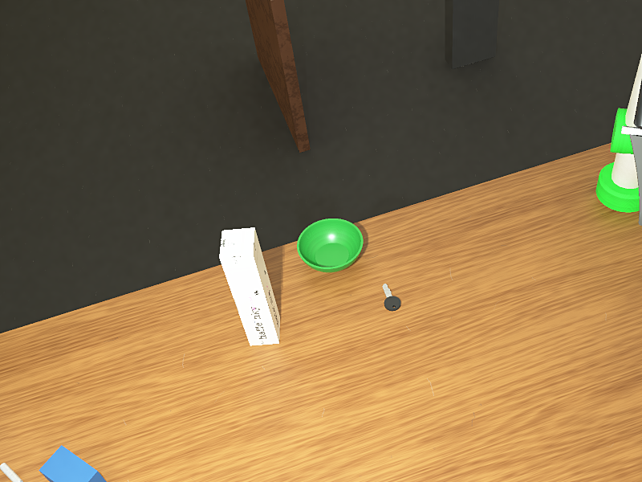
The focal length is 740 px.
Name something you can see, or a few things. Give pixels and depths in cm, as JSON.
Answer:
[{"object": "key", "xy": [391, 300], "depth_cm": 100.5}, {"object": "box", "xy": [250, 285], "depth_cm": 89.1}, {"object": "bowl", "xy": [330, 245], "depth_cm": 108.2}]

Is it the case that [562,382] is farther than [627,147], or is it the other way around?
[627,147]

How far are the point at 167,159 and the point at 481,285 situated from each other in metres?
1.770

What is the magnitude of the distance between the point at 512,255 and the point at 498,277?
0.043 meters

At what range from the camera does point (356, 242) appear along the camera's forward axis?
1062mm

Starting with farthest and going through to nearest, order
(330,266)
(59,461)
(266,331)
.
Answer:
(330,266), (266,331), (59,461)

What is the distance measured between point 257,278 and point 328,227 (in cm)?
23.0

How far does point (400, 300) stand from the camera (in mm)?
1004

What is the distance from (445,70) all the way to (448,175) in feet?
1.793

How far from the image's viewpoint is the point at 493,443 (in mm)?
860

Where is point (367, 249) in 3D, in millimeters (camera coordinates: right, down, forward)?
(68, 12, 1074)

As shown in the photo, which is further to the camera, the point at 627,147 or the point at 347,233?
the point at 347,233

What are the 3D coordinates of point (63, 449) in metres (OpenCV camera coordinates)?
(-0.303, 0.246, 0.878)

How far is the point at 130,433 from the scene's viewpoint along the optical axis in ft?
3.036

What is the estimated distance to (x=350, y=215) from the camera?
7.529ft

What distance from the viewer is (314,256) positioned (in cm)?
107.1

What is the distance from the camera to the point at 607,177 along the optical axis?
1061 millimetres

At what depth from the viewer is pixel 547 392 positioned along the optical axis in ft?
2.929
